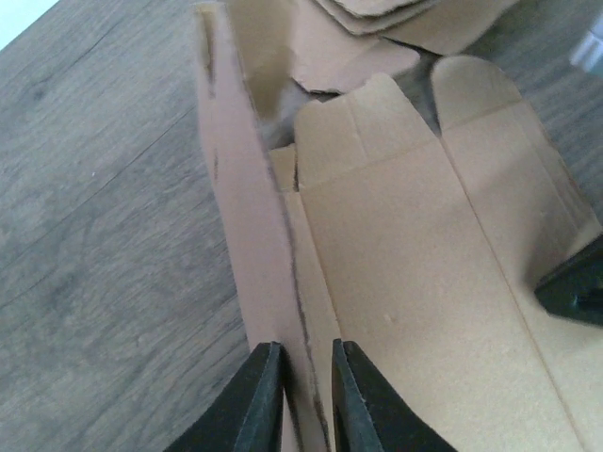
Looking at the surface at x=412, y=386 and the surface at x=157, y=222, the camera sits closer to the surface at x=412, y=386.
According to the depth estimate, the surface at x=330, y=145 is 233 mm from the camera.
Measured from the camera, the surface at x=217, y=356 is 220 mm away.
